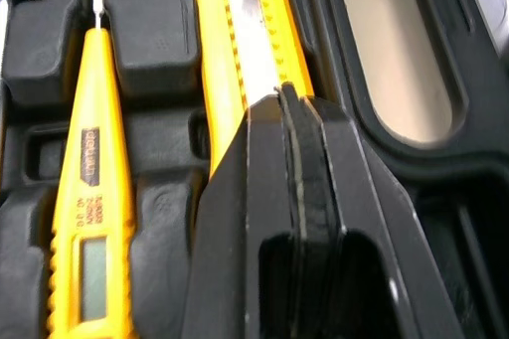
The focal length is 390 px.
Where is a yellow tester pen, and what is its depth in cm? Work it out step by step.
Location: (252, 46)
Endpoints: (199, 25), (291, 16)
Size in the image = √((291 − 199)² + (25 − 16)²) = 92 px
Physical size ≈ 2.6 cm
Depth = focal length × physical size / size in the image = 390 × 2.6 / 92 = 11.0 cm
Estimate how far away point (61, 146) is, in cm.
9.9
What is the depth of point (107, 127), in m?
0.094
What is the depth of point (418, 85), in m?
0.117
